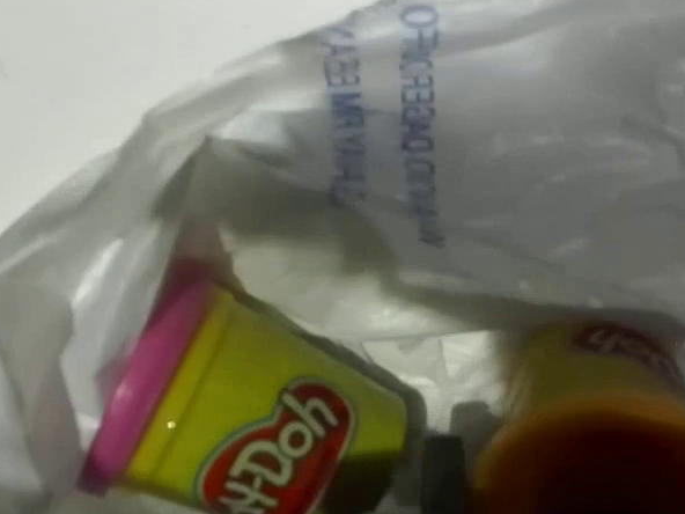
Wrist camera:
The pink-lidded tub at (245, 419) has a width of 55 millimetres.
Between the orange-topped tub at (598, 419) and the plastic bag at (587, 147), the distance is 47 millimetres.
